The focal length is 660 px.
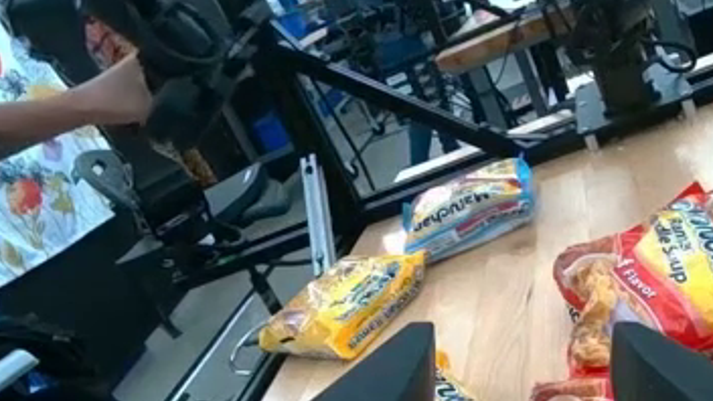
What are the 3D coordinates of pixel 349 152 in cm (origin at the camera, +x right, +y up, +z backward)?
(-0.6, 6.3, -89.9)

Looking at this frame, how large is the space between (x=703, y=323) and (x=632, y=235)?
0.285ft

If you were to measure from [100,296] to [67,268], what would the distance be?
21.6cm

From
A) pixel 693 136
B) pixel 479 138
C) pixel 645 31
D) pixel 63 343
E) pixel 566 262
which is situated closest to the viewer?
pixel 566 262

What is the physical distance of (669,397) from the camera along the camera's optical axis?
0.074 metres

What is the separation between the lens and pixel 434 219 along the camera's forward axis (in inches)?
25.16

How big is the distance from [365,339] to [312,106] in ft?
1.248

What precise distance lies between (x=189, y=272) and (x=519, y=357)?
0.645 metres

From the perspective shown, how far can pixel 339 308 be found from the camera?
564 millimetres

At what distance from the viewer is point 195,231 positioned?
37.77 inches

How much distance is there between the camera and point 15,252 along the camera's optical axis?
11.235 ft

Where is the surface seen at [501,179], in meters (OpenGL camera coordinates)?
(0.145, 0.021, -0.646)

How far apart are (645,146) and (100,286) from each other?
11.454 feet

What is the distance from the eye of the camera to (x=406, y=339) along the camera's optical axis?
91mm

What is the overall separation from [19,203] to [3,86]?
1.931 feet

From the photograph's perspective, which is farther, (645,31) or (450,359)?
(645,31)

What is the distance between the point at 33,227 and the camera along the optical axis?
352.0 cm

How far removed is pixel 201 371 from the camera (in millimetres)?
3283

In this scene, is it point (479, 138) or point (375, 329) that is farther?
point (479, 138)

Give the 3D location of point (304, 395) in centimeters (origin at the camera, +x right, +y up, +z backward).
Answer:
(-3.9, -15.3, -52.0)

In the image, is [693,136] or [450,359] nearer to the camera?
[450,359]

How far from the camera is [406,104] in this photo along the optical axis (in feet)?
2.570

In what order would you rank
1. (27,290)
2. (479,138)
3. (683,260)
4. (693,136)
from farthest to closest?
(27,290) > (479,138) > (693,136) > (683,260)
